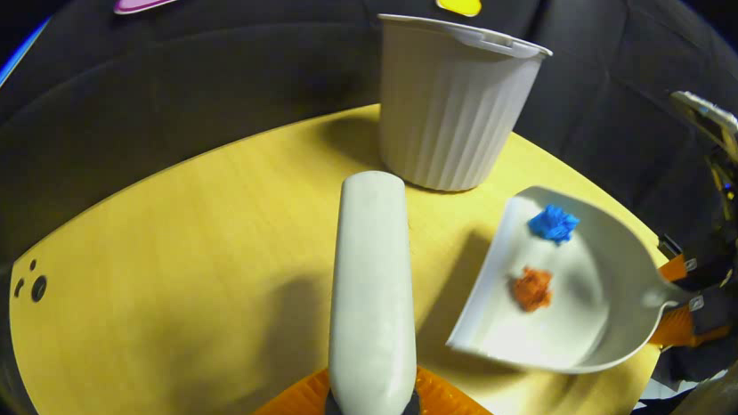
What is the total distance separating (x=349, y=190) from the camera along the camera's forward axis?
0.482 ft

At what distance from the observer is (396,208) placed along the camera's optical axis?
141mm

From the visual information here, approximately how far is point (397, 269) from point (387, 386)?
0.06 m

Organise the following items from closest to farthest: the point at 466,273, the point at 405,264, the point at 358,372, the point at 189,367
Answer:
the point at 358,372
the point at 405,264
the point at 189,367
the point at 466,273

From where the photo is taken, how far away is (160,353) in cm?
17.4

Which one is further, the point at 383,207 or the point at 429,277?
the point at 429,277

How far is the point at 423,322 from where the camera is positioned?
220 mm

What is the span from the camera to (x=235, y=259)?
0.26 metres

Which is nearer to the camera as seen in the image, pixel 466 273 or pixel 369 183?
pixel 369 183

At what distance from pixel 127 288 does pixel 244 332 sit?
0.16 m

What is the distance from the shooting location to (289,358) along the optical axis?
19.4cm

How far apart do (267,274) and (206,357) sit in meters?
0.11

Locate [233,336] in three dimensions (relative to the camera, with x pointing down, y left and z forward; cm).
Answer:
(12.3, 11.9, 20.3)

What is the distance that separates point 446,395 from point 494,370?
0.14 m

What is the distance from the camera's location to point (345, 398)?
0.273ft

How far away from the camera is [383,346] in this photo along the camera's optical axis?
96mm

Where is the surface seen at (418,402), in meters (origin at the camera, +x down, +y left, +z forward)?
(0.085, -0.020, 0.085)
